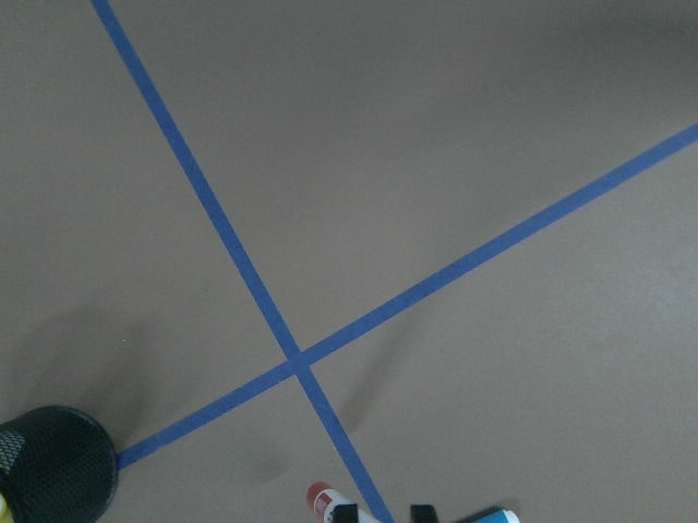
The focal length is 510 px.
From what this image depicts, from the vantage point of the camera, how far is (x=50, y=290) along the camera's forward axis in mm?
334

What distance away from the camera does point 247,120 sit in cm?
33.5

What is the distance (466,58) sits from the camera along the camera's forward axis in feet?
1.092

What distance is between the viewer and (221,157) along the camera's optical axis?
0.335m

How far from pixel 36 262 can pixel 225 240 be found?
0.127 m

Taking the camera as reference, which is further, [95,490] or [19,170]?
[19,170]

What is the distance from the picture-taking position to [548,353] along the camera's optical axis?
321 mm

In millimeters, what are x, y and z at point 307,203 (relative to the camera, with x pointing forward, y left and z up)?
(331, 27, 40)

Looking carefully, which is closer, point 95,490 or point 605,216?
point 95,490

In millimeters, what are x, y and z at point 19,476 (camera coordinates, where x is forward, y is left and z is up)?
(244, 160, -104)

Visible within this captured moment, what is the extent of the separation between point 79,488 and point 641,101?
0.416 metres

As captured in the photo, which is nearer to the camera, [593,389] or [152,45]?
[593,389]

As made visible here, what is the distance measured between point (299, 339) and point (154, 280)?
10.3 cm

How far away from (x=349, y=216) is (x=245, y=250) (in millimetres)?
71

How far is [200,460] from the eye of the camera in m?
0.325

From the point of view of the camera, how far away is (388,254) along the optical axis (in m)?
0.328

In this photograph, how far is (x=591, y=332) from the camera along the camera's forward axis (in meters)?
0.321

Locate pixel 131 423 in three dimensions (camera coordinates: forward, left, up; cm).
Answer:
(32.8, 14.1, -10.4)

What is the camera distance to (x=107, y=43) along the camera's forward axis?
342mm

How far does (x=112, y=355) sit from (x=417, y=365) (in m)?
0.198

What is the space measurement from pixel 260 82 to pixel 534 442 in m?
0.293
